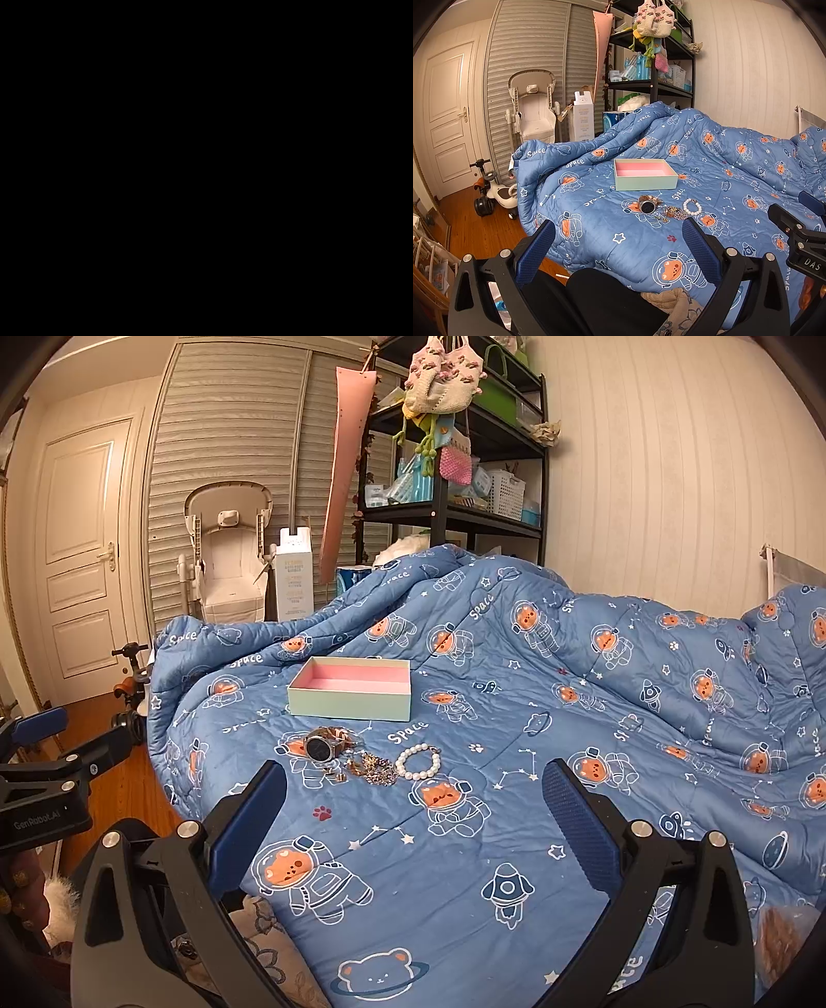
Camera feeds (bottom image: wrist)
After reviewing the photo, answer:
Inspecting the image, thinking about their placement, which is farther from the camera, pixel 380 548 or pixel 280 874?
pixel 380 548

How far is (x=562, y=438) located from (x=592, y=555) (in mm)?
656

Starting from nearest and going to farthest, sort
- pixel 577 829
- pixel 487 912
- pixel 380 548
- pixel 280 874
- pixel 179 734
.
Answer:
pixel 577 829 < pixel 487 912 < pixel 280 874 < pixel 179 734 < pixel 380 548

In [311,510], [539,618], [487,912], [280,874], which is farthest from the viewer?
[311,510]

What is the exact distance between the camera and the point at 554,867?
246 millimetres

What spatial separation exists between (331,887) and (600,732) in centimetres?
44.4

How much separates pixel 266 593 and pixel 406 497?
83.9 centimetres

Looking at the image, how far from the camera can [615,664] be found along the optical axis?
1.846 ft

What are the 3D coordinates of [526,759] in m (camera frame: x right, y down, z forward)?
(0.166, 0.129, 0.424)

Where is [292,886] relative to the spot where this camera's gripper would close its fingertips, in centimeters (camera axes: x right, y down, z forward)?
(-10.8, 15.6, 9.0)

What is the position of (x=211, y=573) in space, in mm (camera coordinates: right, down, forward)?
(-1035, -493, 1341)

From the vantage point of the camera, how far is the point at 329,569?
117.8cm

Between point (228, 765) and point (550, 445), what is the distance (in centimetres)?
173.9

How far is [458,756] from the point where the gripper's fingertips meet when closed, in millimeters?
321

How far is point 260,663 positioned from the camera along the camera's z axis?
0.62 meters

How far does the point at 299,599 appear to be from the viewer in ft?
3.00

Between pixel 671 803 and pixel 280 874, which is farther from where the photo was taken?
pixel 671 803

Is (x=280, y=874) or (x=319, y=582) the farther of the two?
(x=319, y=582)

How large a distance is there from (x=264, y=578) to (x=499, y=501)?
3.901 ft

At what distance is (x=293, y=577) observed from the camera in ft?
2.90

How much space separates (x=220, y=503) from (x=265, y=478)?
1.103 ft

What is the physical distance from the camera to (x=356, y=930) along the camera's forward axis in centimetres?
18.6

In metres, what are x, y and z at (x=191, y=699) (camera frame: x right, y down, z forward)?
(-0.416, 0.057, 0.491)

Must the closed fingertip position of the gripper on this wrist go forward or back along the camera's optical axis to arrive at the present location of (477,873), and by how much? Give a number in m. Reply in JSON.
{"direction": "forward", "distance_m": 0.119}

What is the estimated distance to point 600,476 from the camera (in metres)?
1.11

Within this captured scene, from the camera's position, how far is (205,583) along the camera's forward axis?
1.29 meters

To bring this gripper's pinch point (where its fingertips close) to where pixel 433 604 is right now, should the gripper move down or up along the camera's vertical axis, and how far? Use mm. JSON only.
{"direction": "up", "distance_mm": 180}
